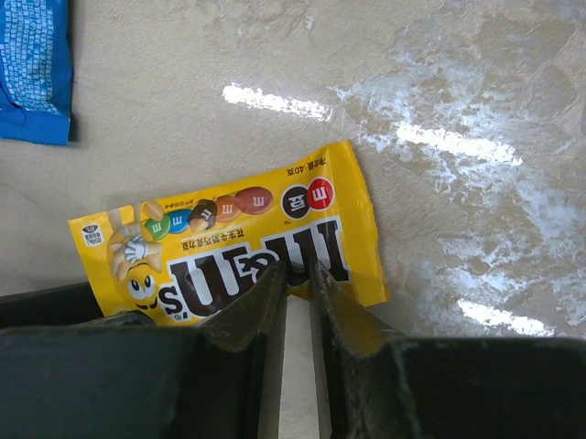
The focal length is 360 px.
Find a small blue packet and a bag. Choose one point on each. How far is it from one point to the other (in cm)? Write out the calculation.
Small blue packet: at (35, 63), depth ≈ 16.1 cm
Bag: at (174, 258), depth ≈ 14.6 cm
Offset in the image plane ≈ 11.0 cm
Depth offset = 16.1 − 14.6 = 1.5 cm
Distance = √(offset in the image plane² + depth offset²) = √(11.0² + 1.5²) = 11.1 cm
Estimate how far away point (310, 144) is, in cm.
15.1
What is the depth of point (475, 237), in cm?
14.0
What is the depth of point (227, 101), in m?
0.157
